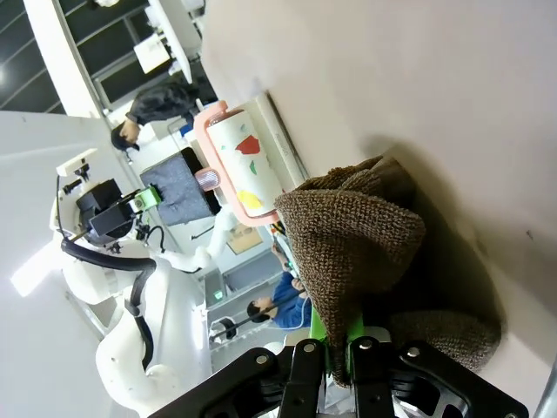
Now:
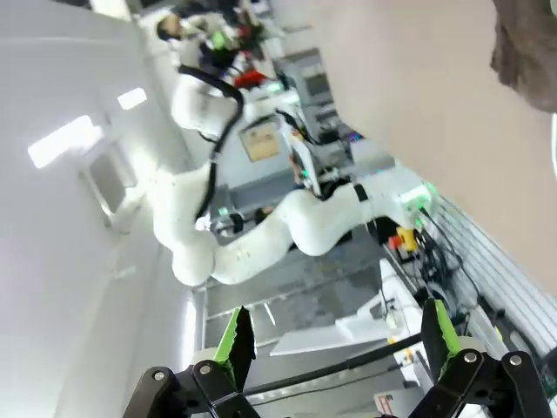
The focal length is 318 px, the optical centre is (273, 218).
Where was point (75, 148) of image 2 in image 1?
[58, 268]
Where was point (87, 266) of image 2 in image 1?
[88, 387]
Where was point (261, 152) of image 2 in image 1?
[244, 245]
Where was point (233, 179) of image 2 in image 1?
[225, 265]
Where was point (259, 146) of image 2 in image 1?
[241, 240]
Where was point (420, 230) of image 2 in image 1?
hidden
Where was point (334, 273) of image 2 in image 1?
hidden
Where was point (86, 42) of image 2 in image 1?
[55, 150]
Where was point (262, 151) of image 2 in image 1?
[245, 244]
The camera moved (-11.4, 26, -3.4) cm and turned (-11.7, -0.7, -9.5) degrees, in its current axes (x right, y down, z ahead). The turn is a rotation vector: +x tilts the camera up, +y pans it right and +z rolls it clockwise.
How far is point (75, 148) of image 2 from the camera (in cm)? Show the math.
Match in image 1: (58, 268)
Lens distortion: too large to triangulate
Depth ≈ 236.1 cm
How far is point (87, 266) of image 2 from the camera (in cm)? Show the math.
Match in image 1: (88, 387)
Lens distortion: too large to triangulate
Depth ≈ 211.7 cm
